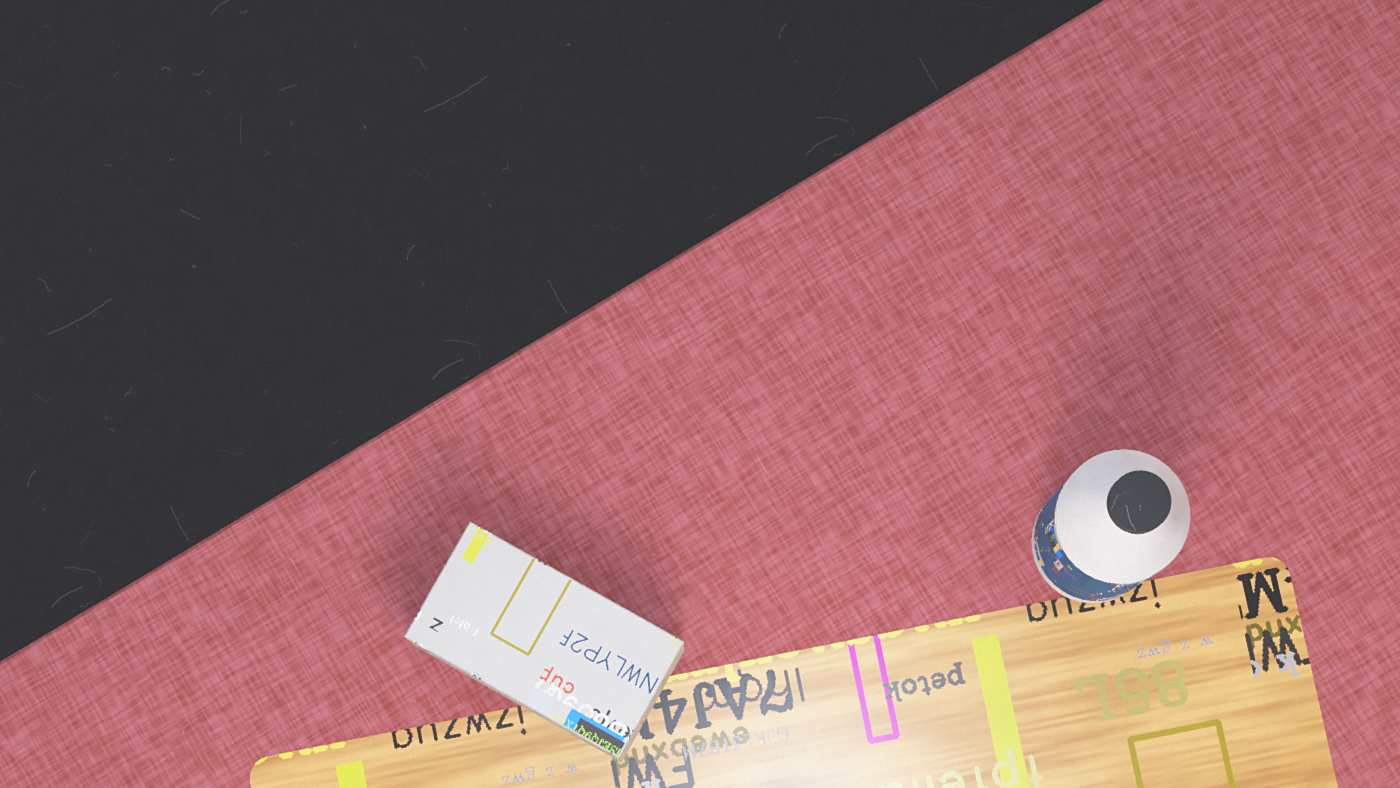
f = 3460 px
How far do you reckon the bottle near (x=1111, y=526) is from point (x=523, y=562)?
The straight-line distance between the bottle near (x=1111, y=526) and point (x=523, y=562) is 0.31m.
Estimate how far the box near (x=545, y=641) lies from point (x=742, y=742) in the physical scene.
Going straight from point (x=742, y=742) to the box near (x=545, y=641) covers 0.14m.
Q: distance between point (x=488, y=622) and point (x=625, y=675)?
In the real scene, point (x=488, y=622) and point (x=625, y=675) are separated by 0.08m, point to point.
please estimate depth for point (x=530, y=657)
The scene depth at point (x=530, y=657) is 1.80m.
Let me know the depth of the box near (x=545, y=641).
The depth of the box near (x=545, y=641) is 1.80m.
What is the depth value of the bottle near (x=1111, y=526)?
The bottle near (x=1111, y=526) lies at roughly 1.70m from the camera.
